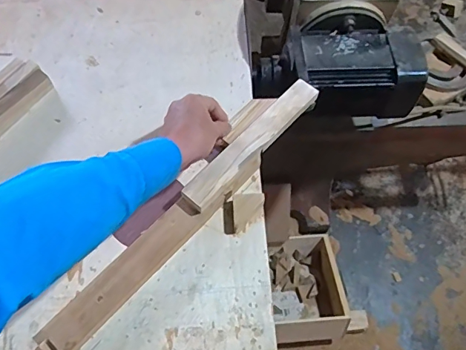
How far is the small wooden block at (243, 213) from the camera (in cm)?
63.3
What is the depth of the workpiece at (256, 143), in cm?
64.7
